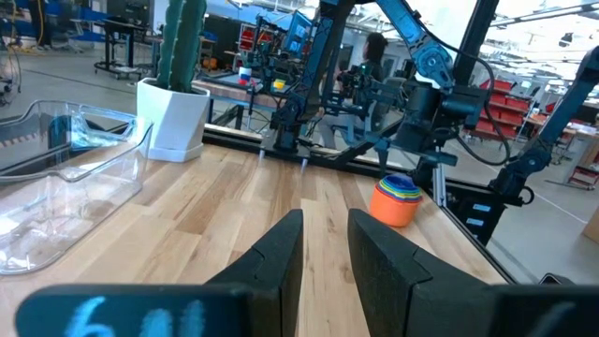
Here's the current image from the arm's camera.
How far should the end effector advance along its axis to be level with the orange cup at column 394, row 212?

around 0.38m

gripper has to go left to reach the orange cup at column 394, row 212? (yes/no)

no

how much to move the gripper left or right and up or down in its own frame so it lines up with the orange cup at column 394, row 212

right 0.15m; down 0.19m

